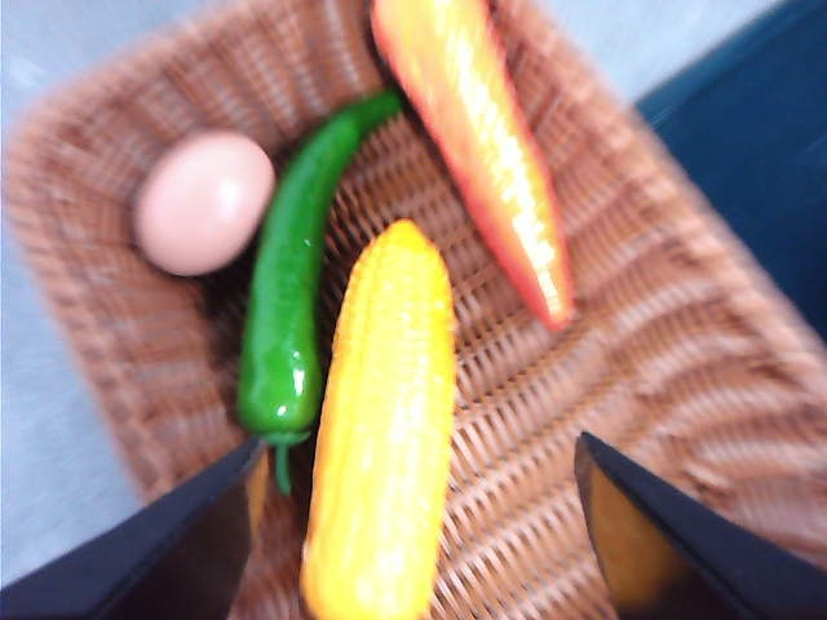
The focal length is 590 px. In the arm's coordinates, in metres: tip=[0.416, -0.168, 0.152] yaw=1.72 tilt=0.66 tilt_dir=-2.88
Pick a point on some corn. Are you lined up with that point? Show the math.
Corn: pixel (381, 439)
Going straight down, the gripper lands at: (445, 464)
Gap right in the image ≈ -0.019 m
Gap up in the image ≈ 0.007 m
Image right, in the arm's axes = (cos(yaw), sin(yaw)) = (cos(1.72), sin(1.72)) = (-0.149, 0.989)
Image up, in the arm's axes = (-sin(yaw), cos(yaw)) = (-0.989, -0.149)
Move = gap right × image right + gap up × image up = -0.019 × (-0.149, 0.989) + 0.007 × (-0.989, -0.149) = (-0.004, -0.020) m
Target = tip + move = (0.416, -0.168) + (-0.004, -0.020) = (0.412, -0.188) m
Length of the move = √((-0.004)² + (-0.020)²) = 0.02040 m
Lined up (within 0.02 m)? 0.02040 ≥ 0.02, so no
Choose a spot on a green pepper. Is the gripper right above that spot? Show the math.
Green pepper: pixel (291, 297)
Going straight down, the gripper lands at: (445, 464)
Gap right in the image ≈ -0.056 m
Gap up in the image ≈ 0.060 m
Image right, in the arm's axes = (cos(yaw), sin(yaw)) = (cos(1.72), sin(1.72)) = (-0.149, 0.989)
Image up, in the arm's axes = (-sin(yaw), cos(yaw)) = (-0.989, -0.149)
Move = gap right × image right + gap up × image up = -0.056 × (-0.149, 0.989) + 0.060 × (-0.989, -0.149) = (-0.051, -0.064) m
Target = tip + move = (0.416, -0.168) + (-0.051, -0.064) = (0.365, -0.232) m
Length of the move = √((-0.051)² + (-0.064)²) = 0.082 m
Lined up (within 0.02 m)? 0.082 ≥ 0.02, so no
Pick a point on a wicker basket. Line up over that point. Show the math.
Wicker basket: pixel (646, 336)
Going straight down, the gripper lands at: (445, 464)
Gap right in the image ≈ 0.074 m
Gap up in the image ≈ 0.046 m
Image right, in the arm's axes = (cos(yaw), sin(yaw)) = (cos(1.72), sin(1.72)) = (-0.149, 0.989)
Image up, in the arm's axes = (-sin(yaw), cos(yaw)) = (-0.989, -0.149)
Move = gap right × image right + gap up × image up = 0.074 × (-0.149, 0.989) + 0.046 × (-0.989, -0.149) = (-0.057, 0.066) m
Target = tip + move = (0.416, -0.168) + (-0.057, 0.066) = (0.359, -0.102) m
Length of the move = √((-0.057)² + 0.066²) = 0.087 m
Lined up already (within 0.02 m)? 0.087 ≥ 0.02, so no
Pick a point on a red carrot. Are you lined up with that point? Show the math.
Red carrot: pixel (478, 129)
Going straight down, the gripper lands at: (445, 464)
Gap right in the image ≈ 0.014 m
Gap up in the image ≈ 0.116 m
Image right, in the arm's axes = (cos(yaw), sin(yaw)) = (cos(1.72), sin(1.72)) = (-0.149, 0.989)
Image up, in the arm's axes = (-sin(yaw), cos(yaw)) = (-0.989, -0.149)
Move = gap right × image right + gap up × image up = 0.014 × (-0.149, 0.989) + 0.116 × (-0.989, -0.149) = (-0.117, -0.003) m
Target = tip + move = (0.416, -0.168) + (-0.117, -0.003) = (0.299, -0.171) m
Length of the move = √((-0.117)² + (-0.003)²) = 0.117 m
Lined up (within 0.02 m)? 0.117 ≥ 0.02, so no
